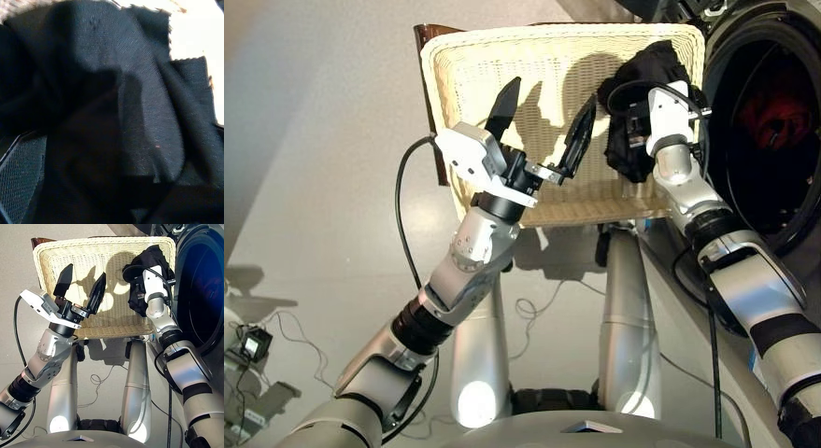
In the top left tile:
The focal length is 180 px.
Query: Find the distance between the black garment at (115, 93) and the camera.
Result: About 8 cm.
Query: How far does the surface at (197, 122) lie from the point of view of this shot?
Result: Depth: 8 cm.
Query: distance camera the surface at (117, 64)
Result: Roughly 8 cm.
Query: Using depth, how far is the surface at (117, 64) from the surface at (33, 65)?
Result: The distance is about 4 cm.
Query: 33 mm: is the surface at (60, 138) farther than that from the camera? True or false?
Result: True.
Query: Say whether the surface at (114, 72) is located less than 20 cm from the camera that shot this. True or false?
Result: True.
